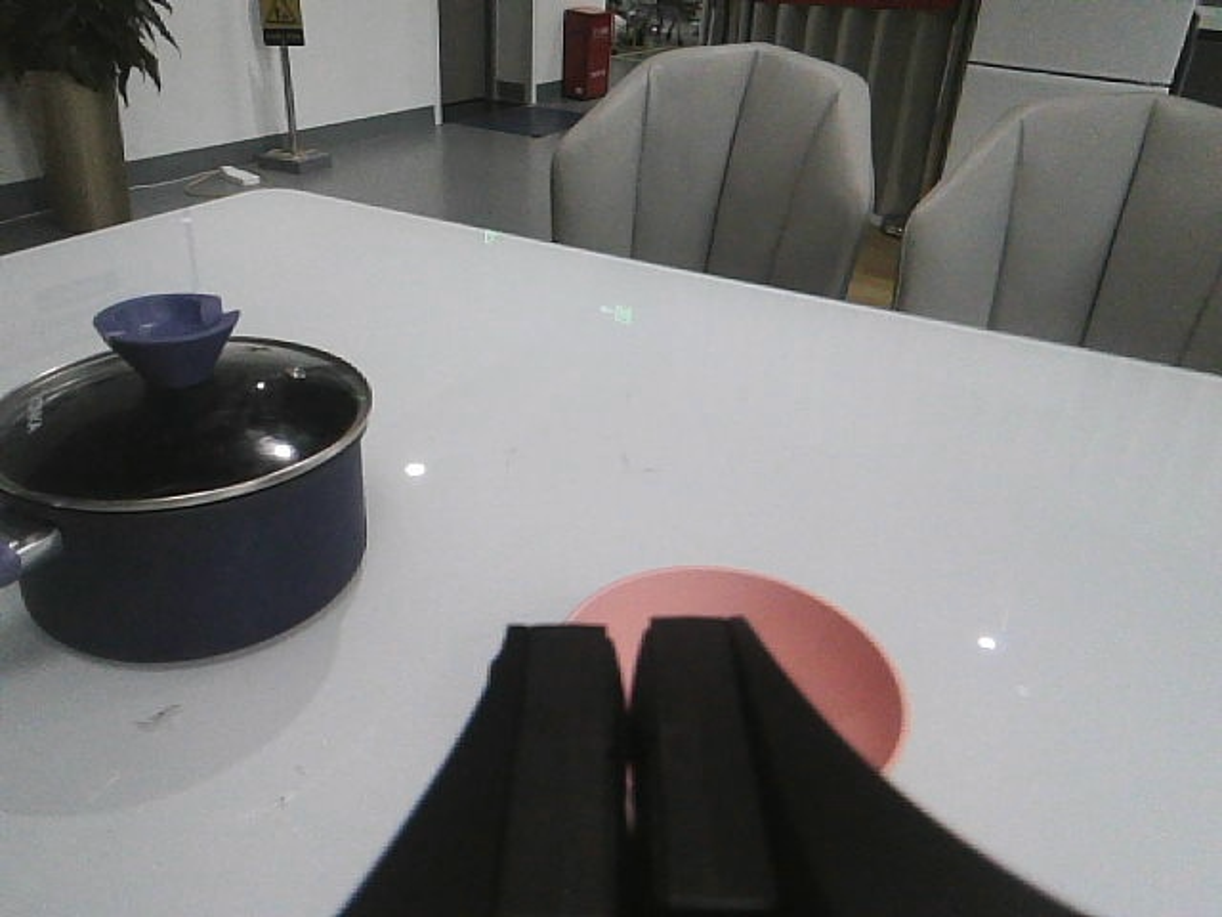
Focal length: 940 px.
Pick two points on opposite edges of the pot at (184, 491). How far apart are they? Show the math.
Real span ≈ 16.8 cm
Edge pixels: (186, 295), (186, 658)
Span in pixels = 658 − 295 = 363 px
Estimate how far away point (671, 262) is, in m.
1.460
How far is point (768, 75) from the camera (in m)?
1.369
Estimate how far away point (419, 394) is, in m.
0.682
